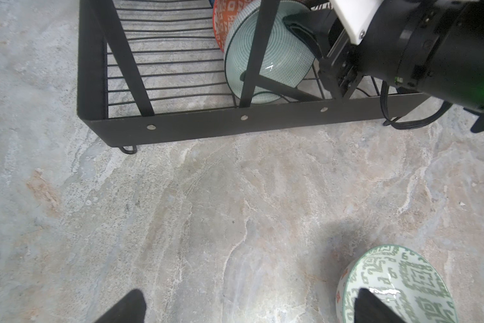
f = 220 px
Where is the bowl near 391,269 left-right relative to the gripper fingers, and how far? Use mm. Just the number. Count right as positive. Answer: +163
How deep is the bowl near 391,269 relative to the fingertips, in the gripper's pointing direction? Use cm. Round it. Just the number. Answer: 11
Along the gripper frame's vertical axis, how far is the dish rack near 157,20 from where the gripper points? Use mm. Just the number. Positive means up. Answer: +137
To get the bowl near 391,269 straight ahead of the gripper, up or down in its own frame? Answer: down
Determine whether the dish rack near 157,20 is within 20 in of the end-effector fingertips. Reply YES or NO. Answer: YES
